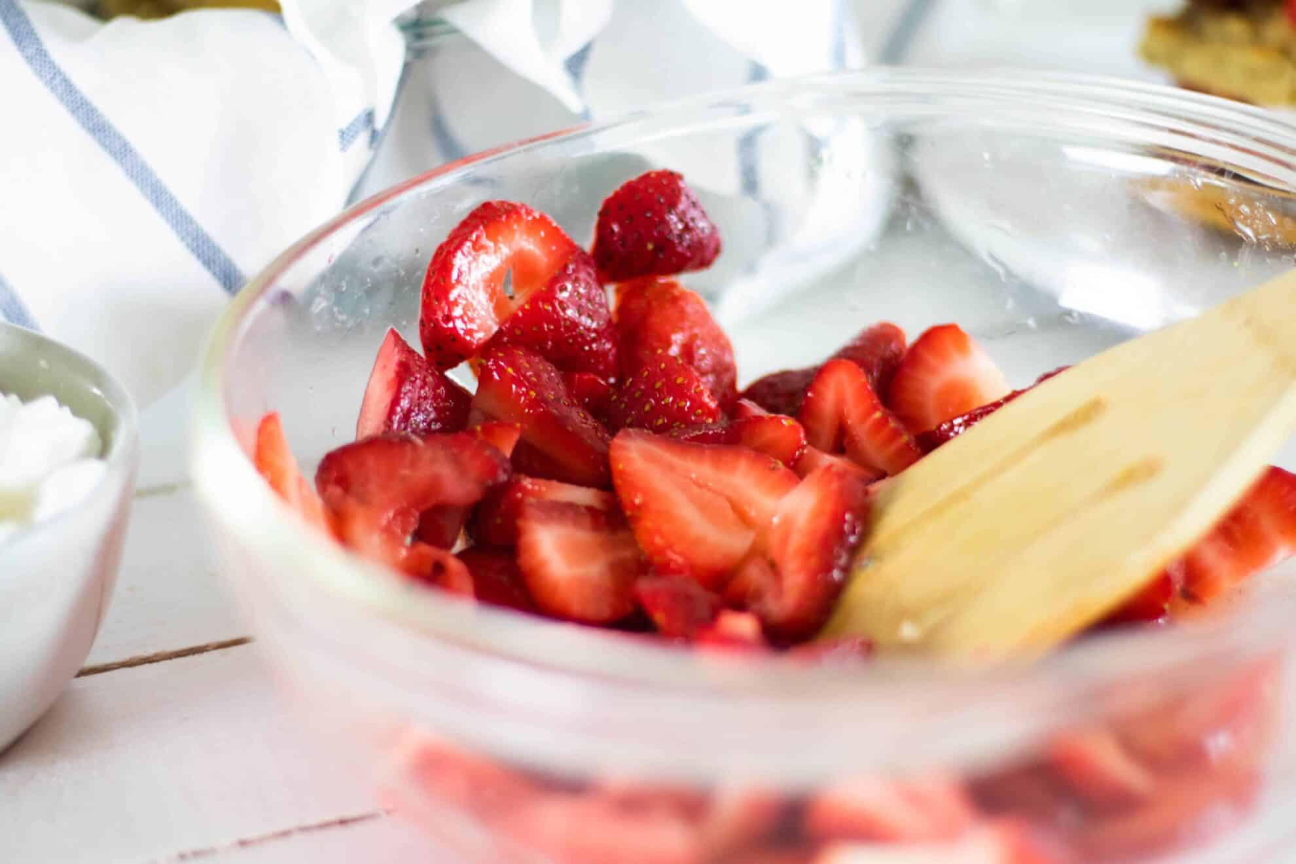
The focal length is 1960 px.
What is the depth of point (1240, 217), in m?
0.403
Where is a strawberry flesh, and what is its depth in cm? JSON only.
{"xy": [484, 276], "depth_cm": 39.0}
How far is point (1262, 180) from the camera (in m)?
0.398
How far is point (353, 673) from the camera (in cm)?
28.5
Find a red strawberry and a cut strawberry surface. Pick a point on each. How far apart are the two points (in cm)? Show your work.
Red strawberry: at (695, 500), depth ~ 34.4 cm
Cut strawberry surface: at (805, 554), depth ~ 33.4 cm
Offset across the image ~ 2.0 cm
Depth offset = 34.4 - 33.4 = 1.0 cm
Straight-line distance = sqrt(offset across the image**2 + depth offset**2) = sqrt(2.0**2 + 1.0**2) = 2.2 cm
